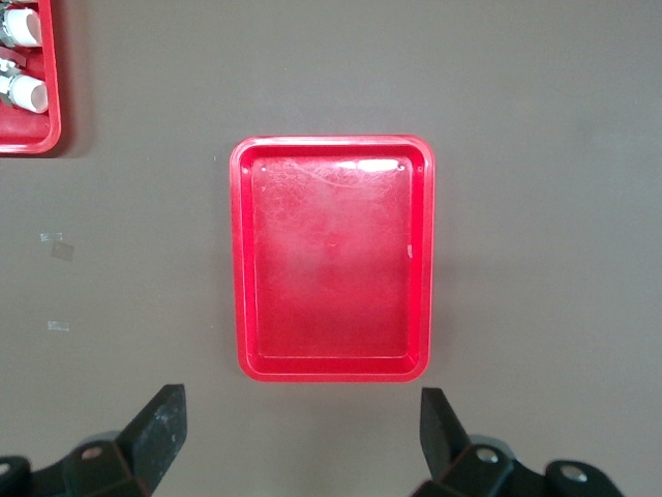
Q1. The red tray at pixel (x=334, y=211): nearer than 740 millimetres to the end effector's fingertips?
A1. Yes

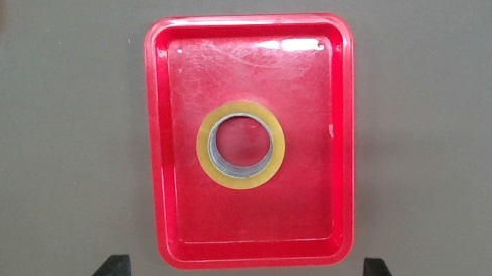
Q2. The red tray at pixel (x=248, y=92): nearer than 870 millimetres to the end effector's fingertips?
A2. Yes

